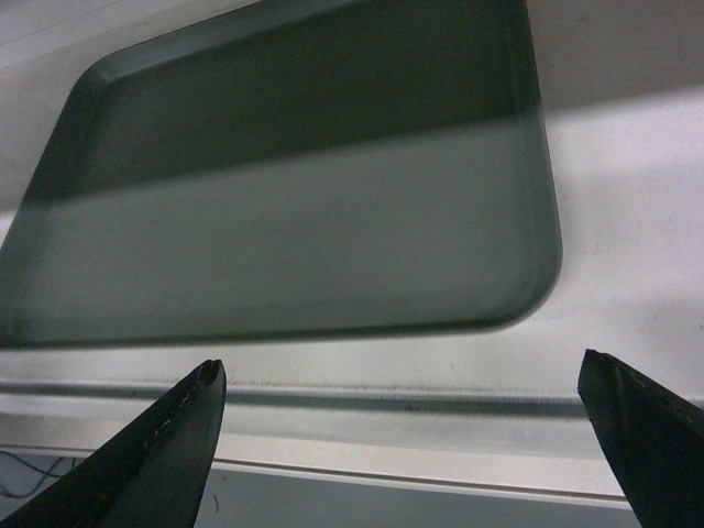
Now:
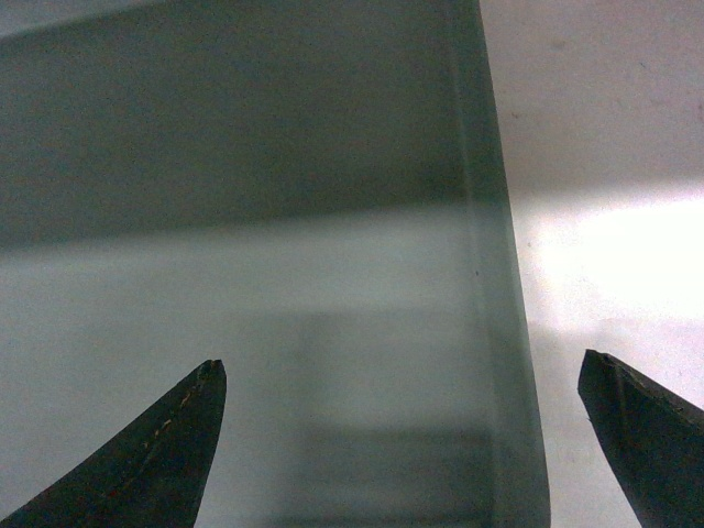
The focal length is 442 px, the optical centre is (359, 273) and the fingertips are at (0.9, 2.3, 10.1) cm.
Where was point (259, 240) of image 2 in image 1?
[385, 148]
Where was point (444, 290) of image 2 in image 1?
[502, 167]
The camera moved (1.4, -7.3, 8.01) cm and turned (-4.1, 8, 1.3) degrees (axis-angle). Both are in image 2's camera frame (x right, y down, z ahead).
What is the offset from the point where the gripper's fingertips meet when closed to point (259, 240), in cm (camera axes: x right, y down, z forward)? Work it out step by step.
Same point in image 1: (385, 148)
Lens distortion: small
With the camera's turn undone = (385, 148) rotated by (4.1, -8, -1.3) degrees = (320, 113)
Shift in y = 113 - 240 = -127 px
Pixels from centre = 113 - 273 = -160 px
Depth = (focal length * move down - pixels from centre * move ahead) / shift = (442 * (-7.3) - (-160) * 8.01) / (-127) = (-3226.6 - (-1281.6)) / (-127) = -1945 / (-127) = 15.3 cm
Right of the camera = (x - centre x) * depth / focal length = (259 - 359) * 15.3 / 442 = -3.5 cm
Down from the camera = (y - centre y) * depth / focal length = (240 - 273) * 15.3 / 442 = -1.1 cm
Offset = (right, down, depth) - fingertips = (-3.5, -1.1, 15.3) - (0.9, 2.3, 10.1) = (-4.4, -3.4, 5.2) cm
Would the fingertips close on that exact spot? no
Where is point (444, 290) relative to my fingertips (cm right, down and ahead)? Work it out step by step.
Same point in image 1: (502, 167)
Lens distortion: small
With the camera's turn undone = (502, 167) rotated by (4.1, -8, -1.3) degrees = (436, 135)
Shift in y = 135 - 290 = -155 px
Pixels from centre = 135 - 273 = -138 px
Depth = (focal length * move down - pixels from centre * move ahead) / shift = (442 * (-7.3) - (-138) * 8.01) / (-155) = (-3226.6 - (-1105.38)) / (-155) = -2121.22 / (-155) = 13.7 cm
Right of the camera = (x - centre x) * depth / focal length = (444 - 359) * 13.7 / 442 = 2.6 cm
Down from the camera = (y - centre y) * depth / focal length = (290 - 273) * 13.7 / 442 = 0.5 cm
Offset = (right, down, depth) - fingertips = (2.6, 0.5, 13.7) - (0.9, 2.3, 10.1) = (1.7, -1.8, 3.6) cm
Would the fingertips close on that exact spot? no
